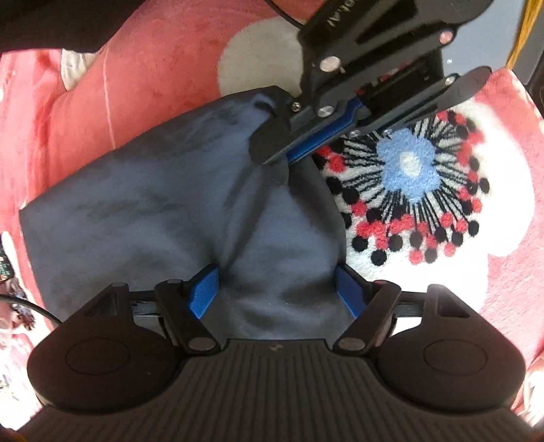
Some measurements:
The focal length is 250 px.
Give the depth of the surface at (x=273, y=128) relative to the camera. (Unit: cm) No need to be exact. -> I'd say 14 cm.
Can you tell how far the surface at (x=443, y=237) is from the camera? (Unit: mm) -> 154 mm or so.
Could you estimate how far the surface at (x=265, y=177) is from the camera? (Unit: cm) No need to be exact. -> 14 cm from the camera.
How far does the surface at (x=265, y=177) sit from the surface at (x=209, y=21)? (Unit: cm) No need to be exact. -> Around 16 cm.
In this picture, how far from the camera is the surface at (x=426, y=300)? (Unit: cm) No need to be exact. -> It's roughly 7 cm from the lens.
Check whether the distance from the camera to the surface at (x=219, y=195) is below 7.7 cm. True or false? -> false
